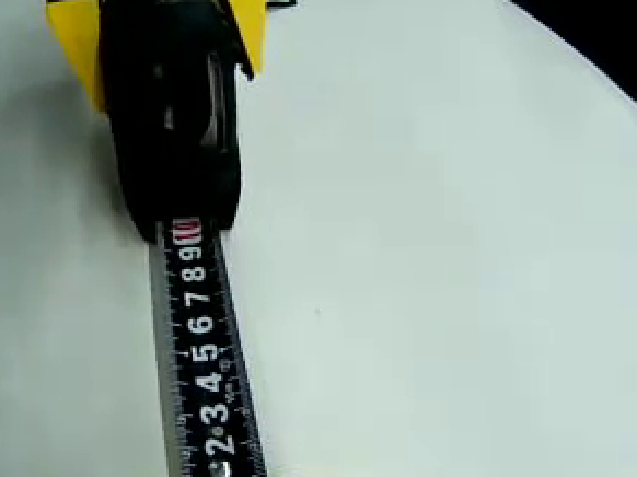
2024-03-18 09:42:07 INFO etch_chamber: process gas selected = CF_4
[request] Estimate, in the real 3D scene, the distance from the surface at (303, 77) to the surface at (473, 276). (in mm)
[reply] approx 152 mm
[request] Quick one: the spot at (171, 123) nearer the lens than the surface at (340, 263)?
[reply] Yes
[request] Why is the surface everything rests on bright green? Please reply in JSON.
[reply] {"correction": "The surface is not bright green; it is white."}
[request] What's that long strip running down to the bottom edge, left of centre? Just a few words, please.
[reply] A black measuring tape
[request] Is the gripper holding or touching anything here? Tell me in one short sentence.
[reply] I can't tell for sure, but a black and yellow object at the top meets the end of a measuring tape.
[request] Give me the depth of the surface at (570, 173). (in mm)
[reply] Roughly 245 mm.
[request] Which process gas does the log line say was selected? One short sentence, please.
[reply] The selected process gas was CF_4.
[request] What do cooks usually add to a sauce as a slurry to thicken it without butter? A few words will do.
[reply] Cornstarch mixed with water
